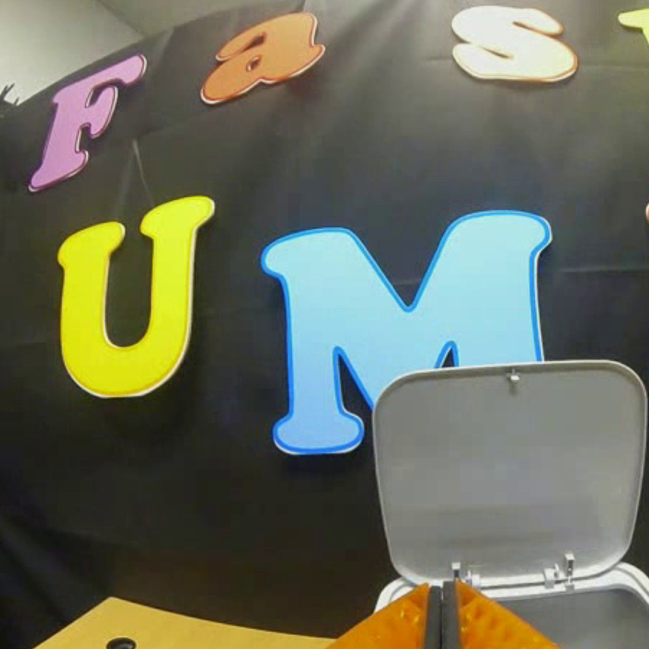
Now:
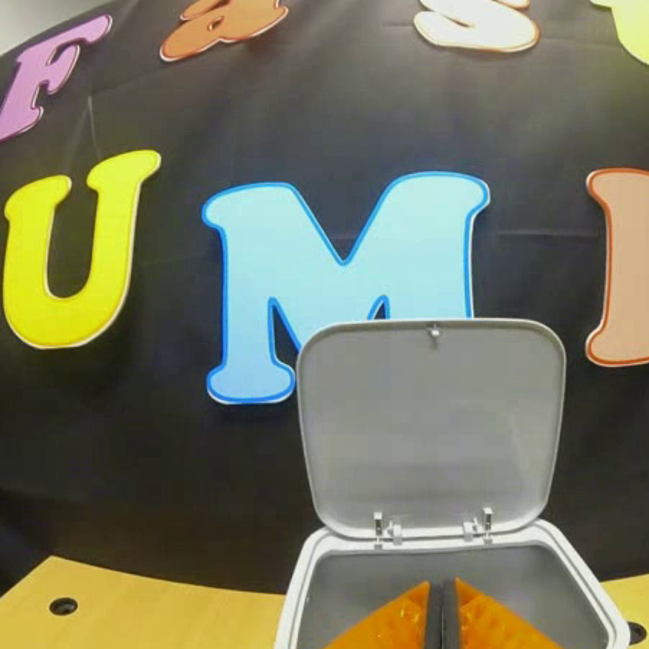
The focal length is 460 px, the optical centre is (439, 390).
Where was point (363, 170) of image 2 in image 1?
[420, 212]
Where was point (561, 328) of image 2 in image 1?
[638, 366]
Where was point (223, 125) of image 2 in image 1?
[274, 169]
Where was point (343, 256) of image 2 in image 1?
[407, 302]
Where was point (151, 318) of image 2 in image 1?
[215, 368]
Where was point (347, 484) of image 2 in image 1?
[423, 532]
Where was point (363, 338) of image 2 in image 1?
[438, 386]
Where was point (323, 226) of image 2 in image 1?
[385, 272]
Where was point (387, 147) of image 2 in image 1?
[442, 186]
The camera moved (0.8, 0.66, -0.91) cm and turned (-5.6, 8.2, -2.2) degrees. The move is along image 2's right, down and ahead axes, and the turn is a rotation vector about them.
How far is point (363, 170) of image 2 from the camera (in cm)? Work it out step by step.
In image 1: (420, 212)
Lens distortion: too large to triangulate
Depth ≈ 48.5 cm
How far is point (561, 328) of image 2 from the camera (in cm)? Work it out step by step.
In image 1: (638, 366)
Lens distortion: too large to triangulate
Depth ≈ 54.6 cm
